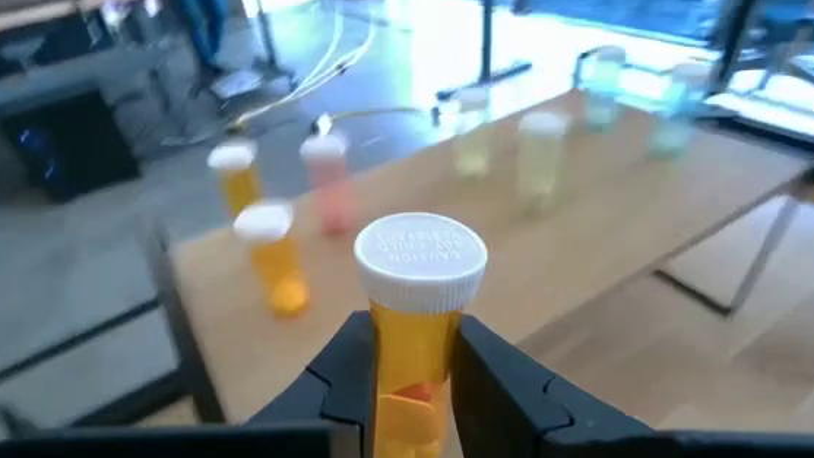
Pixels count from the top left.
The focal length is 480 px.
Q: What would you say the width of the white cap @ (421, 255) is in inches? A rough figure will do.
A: I'd say 1 in.
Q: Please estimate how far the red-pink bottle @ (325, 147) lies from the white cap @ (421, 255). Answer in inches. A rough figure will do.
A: Roughly 8 in.
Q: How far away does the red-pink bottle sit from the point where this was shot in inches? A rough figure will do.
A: That's 11 in.
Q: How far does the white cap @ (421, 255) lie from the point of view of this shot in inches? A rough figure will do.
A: It's about 4 in away.
